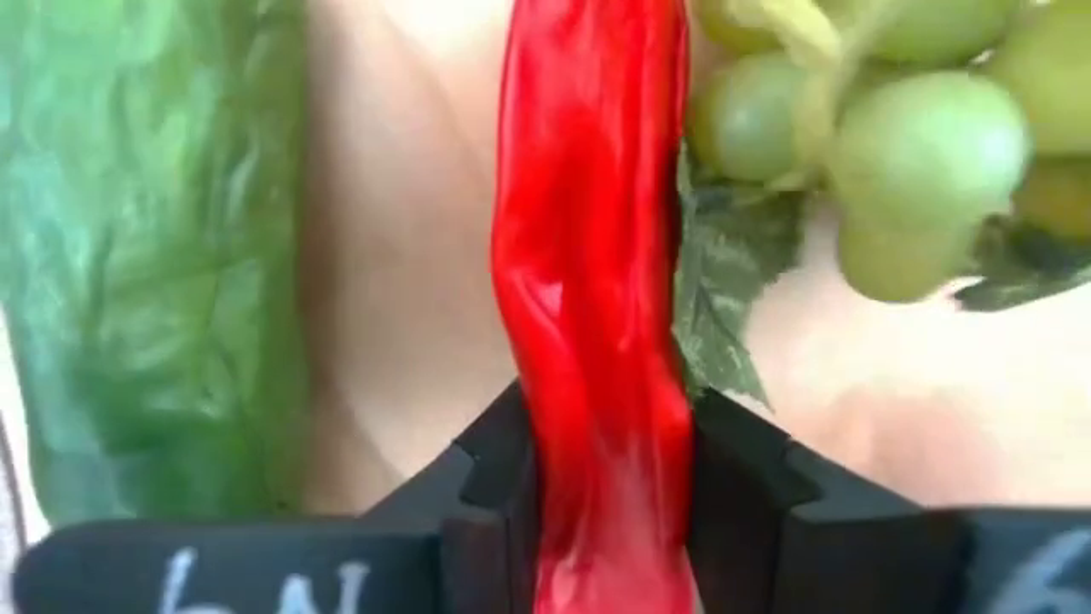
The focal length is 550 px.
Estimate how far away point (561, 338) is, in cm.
7.9
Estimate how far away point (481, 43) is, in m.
0.09
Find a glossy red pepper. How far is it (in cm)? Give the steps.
Pixel: (588, 256)
Edges: (500, 308), (671, 305)
Span in the image = sqrt((671 - 500)^2 + (308 - 305)^2) = 171 px
True span ≈ 2.5 cm
Depth = focal length * true span / span in the image = 550 * 2.5 / 171 = 8.0 cm
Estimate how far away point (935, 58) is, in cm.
7.2
